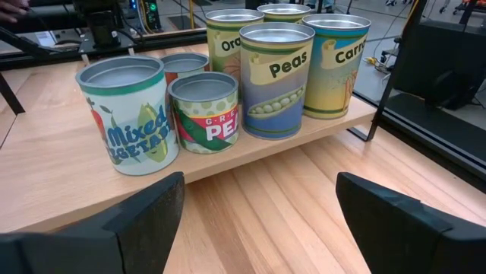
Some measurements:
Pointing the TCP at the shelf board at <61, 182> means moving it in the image down.
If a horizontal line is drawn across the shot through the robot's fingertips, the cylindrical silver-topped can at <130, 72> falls above it.
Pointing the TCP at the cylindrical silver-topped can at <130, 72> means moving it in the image up.
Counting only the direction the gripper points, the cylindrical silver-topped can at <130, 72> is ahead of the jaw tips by 11.7 cm.
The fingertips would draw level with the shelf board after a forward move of 8.9 cm.
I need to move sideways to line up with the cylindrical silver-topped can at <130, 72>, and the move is 10.3 cm left.
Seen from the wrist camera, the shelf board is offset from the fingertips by 16.5 cm left.
